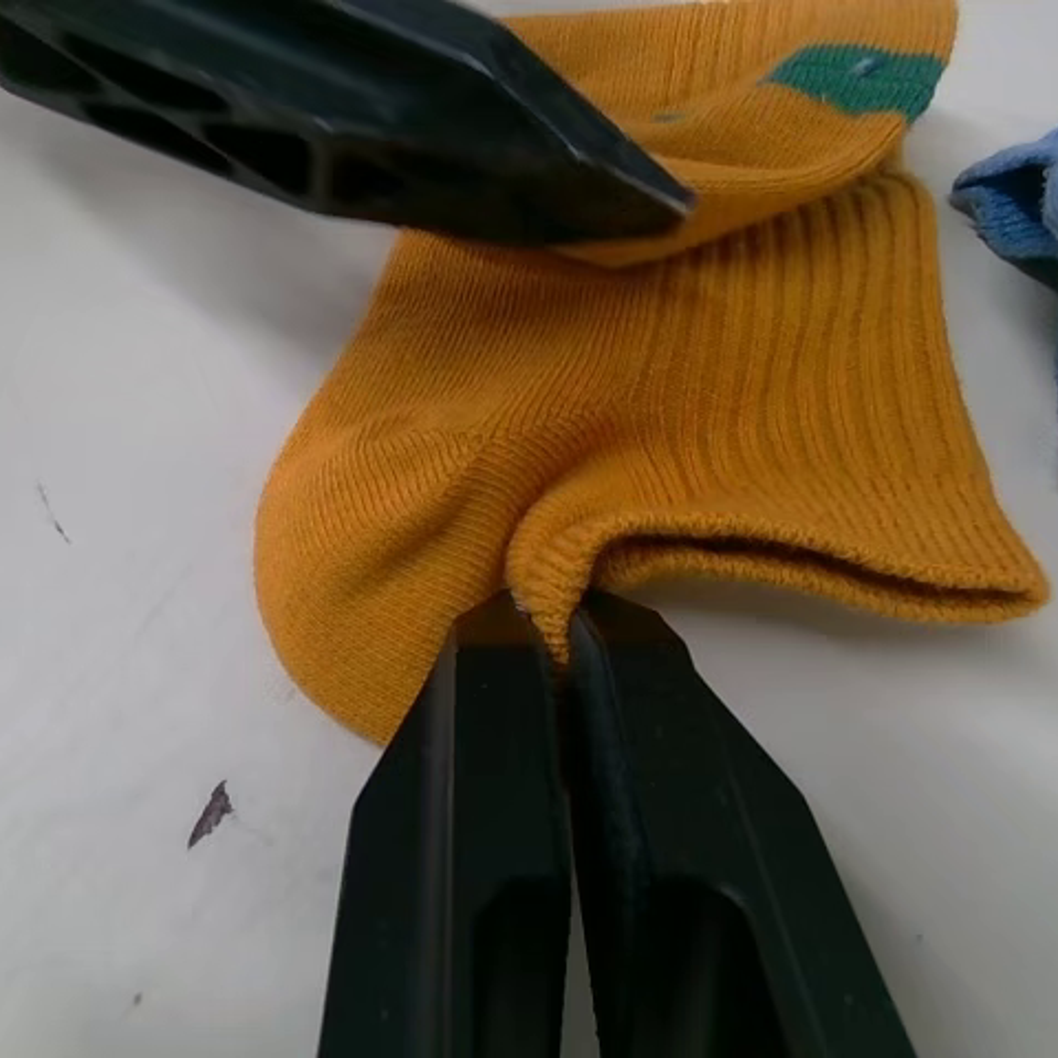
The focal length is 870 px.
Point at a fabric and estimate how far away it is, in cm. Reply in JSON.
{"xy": [545, 424], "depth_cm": 10.5}
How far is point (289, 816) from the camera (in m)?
0.096
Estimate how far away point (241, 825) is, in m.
0.096
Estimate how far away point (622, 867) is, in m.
0.062
